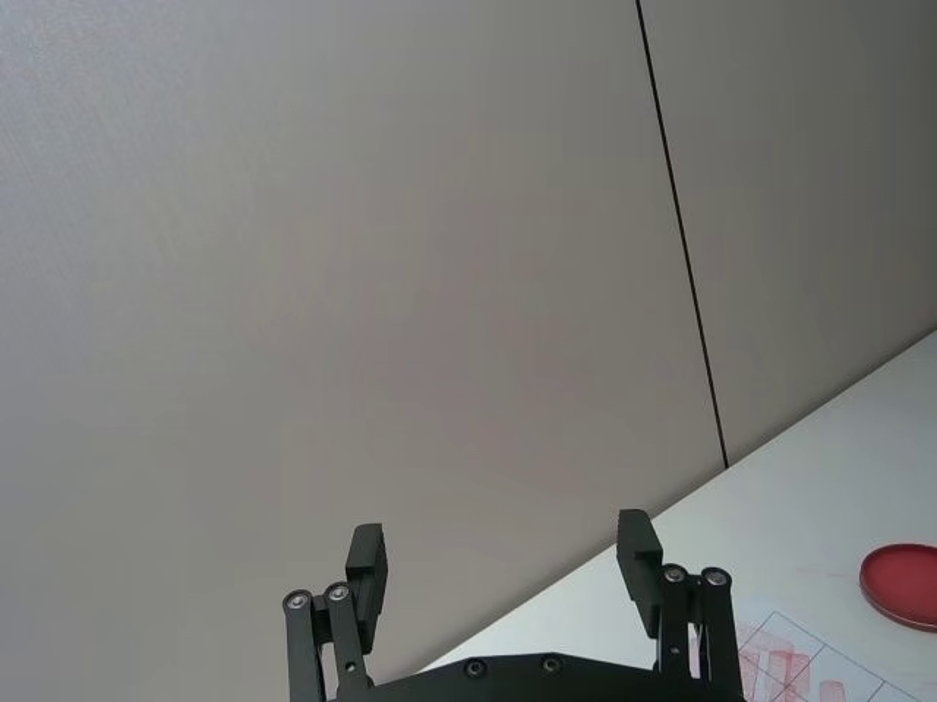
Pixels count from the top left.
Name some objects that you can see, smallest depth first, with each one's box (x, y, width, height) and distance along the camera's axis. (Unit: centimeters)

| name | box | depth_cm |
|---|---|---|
| white paper with grid | [733, 598, 185, 104] | 32.6 |
| red plate | [859, 544, 78, 88] | 36.0 |

